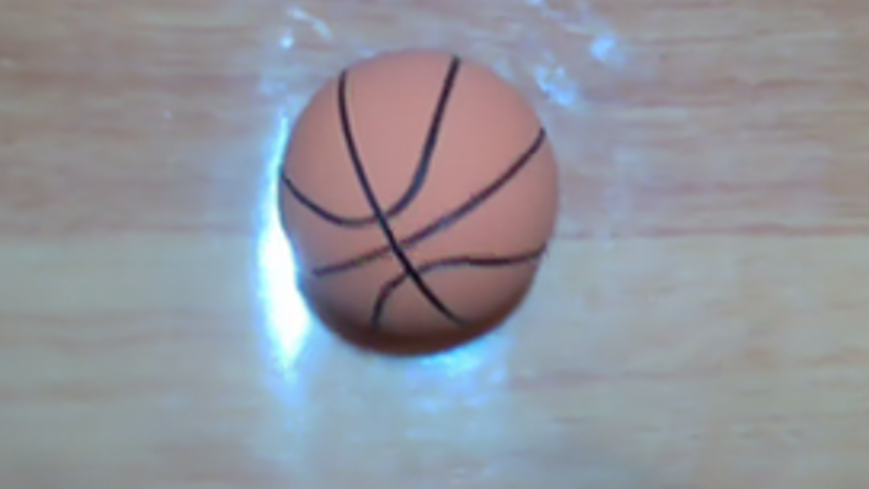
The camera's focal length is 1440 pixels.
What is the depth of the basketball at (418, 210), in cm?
29.7
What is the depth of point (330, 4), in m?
0.34
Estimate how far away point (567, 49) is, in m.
0.34
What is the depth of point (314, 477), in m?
0.34
